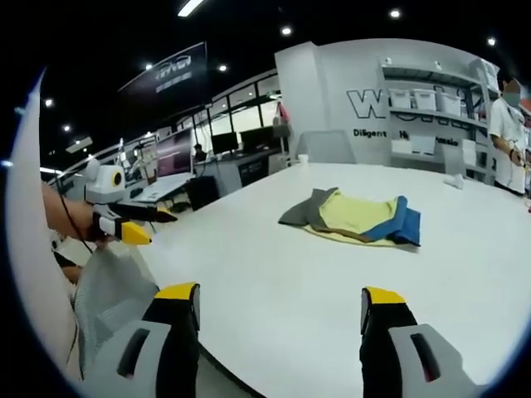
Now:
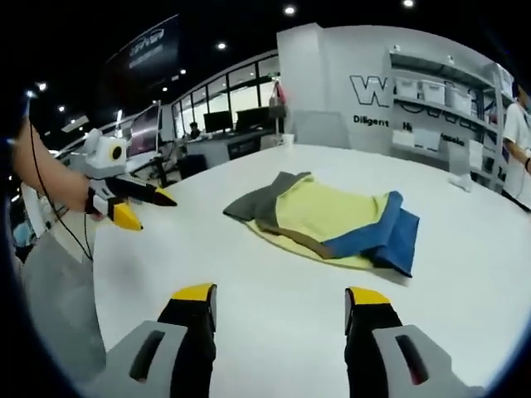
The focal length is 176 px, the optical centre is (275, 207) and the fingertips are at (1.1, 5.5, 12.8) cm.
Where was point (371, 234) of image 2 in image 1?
[390, 225]
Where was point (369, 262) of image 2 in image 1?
[392, 241]
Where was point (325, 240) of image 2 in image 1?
[362, 232]
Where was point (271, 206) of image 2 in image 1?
[318, 214]
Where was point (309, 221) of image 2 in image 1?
[348, 221]
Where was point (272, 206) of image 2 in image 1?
[318, 214]
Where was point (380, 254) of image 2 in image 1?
[398, 235]
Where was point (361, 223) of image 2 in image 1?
[382, 219]
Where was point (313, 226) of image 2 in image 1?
[352, 224]
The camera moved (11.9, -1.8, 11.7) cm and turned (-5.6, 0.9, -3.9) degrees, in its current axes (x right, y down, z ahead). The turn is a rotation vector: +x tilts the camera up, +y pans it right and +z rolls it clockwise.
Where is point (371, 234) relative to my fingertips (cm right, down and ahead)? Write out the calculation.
Same point in image 1: (390, 225)
Lens distortion: too large to triangulate
Depth ≈ 25.6 cm
Right of the camera ≈ 15.6 cm
Down from the camera ≈ 4.4 cm
From the fingertips = (right, down, depth) - fingertips = (15.6, 4.4, 25.6) - (1.1, 5.5, 12.8) = (14.5, -1.1, 12.8) cm
If I closed now, would that point be between the fingertips? no
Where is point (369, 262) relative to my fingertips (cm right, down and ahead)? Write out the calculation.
Same point in image 1: (392, 241)
Lens distortion: too large to triangulate
Depth ≈ 22.2 cm
Right of the camera ≈ 13.7 cm
Down from the camera ≈ 7.9 cm
From the fingertips = (right, down, depth) - fingertips = (13.7, 7.9, 22.2) - (1.1, 5.5, 12.8) = (12.6, 2.4, 9.4) cm
If I closed now, would that point be between the fingertips? no
